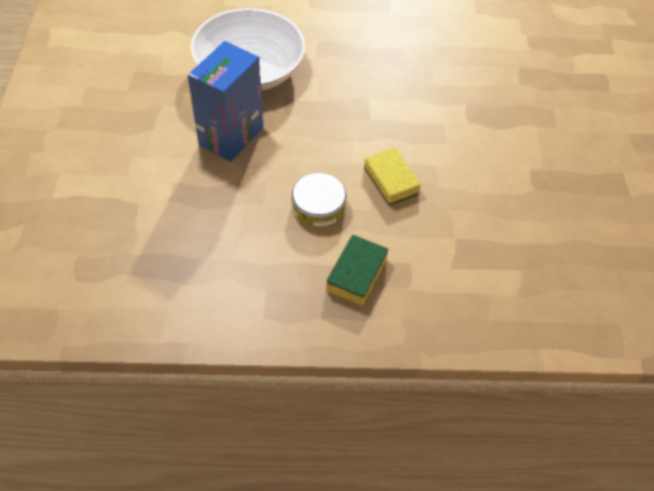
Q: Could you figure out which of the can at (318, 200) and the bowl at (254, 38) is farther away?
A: the bowl
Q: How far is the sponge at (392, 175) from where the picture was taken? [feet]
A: 4.1 ft
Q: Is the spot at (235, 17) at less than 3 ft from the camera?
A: no
